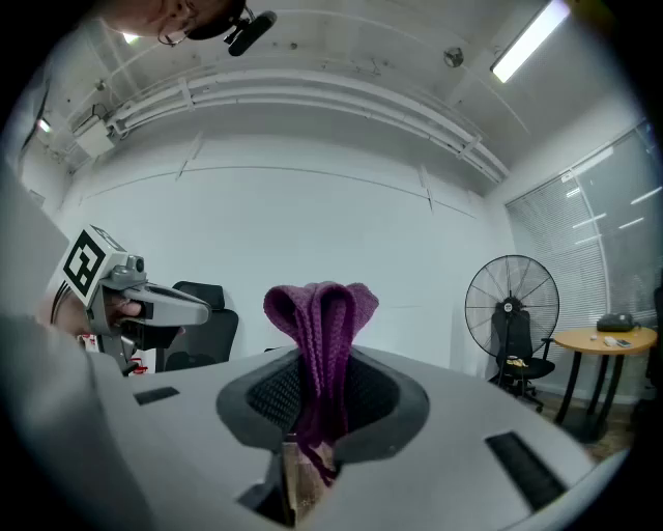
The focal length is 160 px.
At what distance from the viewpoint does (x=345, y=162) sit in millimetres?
1294

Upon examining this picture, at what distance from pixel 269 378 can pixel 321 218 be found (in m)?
1.145

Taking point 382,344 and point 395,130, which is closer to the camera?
point 382,344

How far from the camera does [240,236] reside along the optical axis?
39.04 inches

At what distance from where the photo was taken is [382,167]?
1.374 metres

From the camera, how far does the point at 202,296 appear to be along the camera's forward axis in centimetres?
78.9

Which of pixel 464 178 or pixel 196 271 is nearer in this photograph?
pixel 196 271

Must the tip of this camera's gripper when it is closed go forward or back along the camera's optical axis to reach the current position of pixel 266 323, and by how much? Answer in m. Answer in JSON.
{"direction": "forward", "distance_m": 0.813}

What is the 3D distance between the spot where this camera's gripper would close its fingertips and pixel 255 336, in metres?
0.992

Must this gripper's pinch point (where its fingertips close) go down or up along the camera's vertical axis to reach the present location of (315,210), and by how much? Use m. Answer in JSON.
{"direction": "up", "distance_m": 0.477}

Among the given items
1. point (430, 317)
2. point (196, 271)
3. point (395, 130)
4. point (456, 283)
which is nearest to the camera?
point (196, 271)

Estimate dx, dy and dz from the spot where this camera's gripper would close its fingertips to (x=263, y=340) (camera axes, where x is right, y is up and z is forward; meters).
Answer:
(-0.418, -0.416, 0.786)

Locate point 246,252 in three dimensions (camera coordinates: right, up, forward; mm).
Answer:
(-571, 94, 979)

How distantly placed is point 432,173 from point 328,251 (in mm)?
1655

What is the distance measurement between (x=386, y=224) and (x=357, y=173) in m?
0.544

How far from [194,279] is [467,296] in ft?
7.409

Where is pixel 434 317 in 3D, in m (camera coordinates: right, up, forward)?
(0.861, -0.428, 1.130)

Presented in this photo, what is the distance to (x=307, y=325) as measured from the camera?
0.087 metres

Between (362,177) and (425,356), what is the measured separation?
1611 millimetres

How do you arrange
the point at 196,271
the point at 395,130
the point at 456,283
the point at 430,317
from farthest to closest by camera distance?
the point at 395,130 → the point at 456,283 → the point at 430,317 → the point at 196,271

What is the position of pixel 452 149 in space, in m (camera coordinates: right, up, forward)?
(1.319, 1.268, 1.214)

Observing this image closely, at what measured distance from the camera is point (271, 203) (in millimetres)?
1081

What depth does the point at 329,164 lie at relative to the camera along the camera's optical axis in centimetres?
125.4

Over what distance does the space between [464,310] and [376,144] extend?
1.949m

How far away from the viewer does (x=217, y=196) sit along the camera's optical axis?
1006mm

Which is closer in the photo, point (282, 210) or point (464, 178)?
point (282, 210)

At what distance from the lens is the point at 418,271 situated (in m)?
1.191
